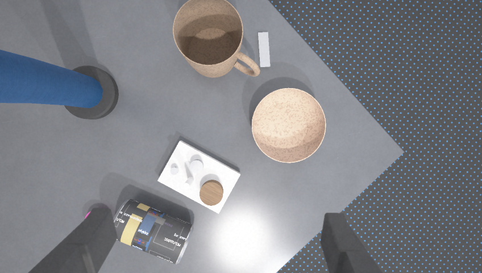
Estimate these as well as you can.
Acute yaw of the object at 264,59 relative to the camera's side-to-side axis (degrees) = 86°
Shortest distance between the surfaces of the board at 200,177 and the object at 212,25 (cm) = 12.0 cm
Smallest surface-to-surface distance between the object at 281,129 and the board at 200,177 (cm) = 5.7 cm
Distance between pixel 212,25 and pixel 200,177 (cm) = 26.1 cm
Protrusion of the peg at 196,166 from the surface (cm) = 1.7 cm
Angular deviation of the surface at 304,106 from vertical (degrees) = 42°
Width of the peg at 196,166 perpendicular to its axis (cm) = 2.2 cm
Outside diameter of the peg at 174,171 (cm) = 1.3 cm
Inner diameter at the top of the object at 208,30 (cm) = 9.3 cm
